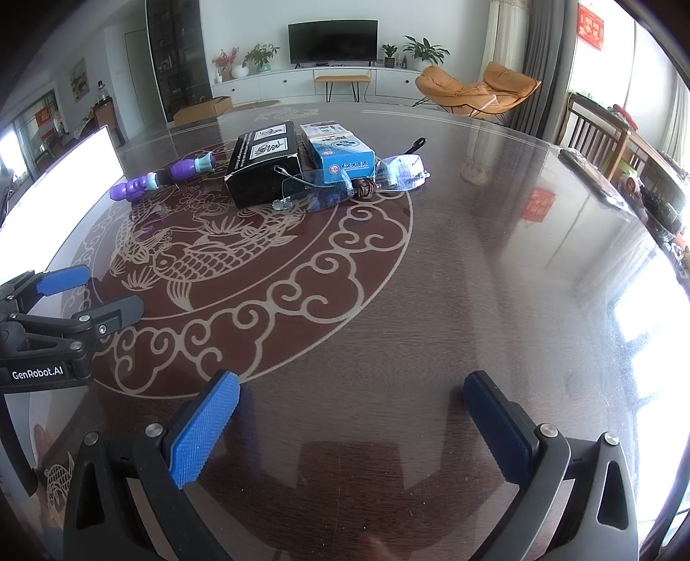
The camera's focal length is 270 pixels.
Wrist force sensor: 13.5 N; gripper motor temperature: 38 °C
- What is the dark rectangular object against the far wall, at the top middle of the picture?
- A television
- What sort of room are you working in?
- It looks like a living and dining area in a home.
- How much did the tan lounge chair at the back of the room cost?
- I can't tell the chair's price from a photo.
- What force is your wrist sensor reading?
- 13.5 N
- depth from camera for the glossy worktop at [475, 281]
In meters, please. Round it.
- 0.15 m
